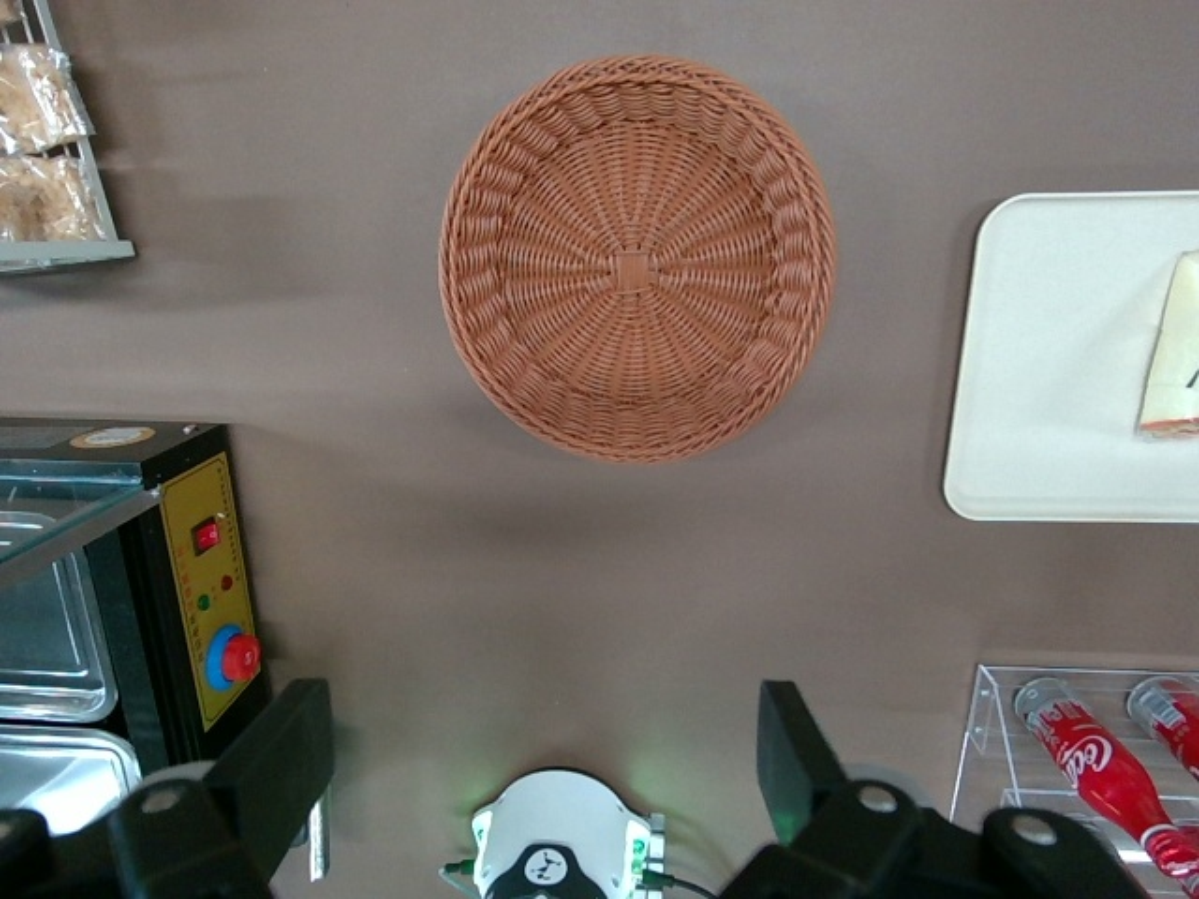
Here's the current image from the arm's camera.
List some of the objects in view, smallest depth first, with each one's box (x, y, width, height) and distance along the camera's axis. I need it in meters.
- plastic bread bag: [0, 155, 111, 87], 0.555 m
- red soda bottle: [1014, 678, 185, 200], 0.567 m
- white rectangular tray: [944, 191, 255, 332], 0.569 m
- brown wicker basket: [440, 56, 396, 407], 0.573 m
- black and yellow oven: [0, 420, 272, 412], 0.582 m
- silver metal tray: [0, 509, 118, 214], 0.627 m
- silver metal tray: [0, 725, 141, 108], 0.651 m
- clear plastic bin: [950, 665, 249, 232], 0.707 m

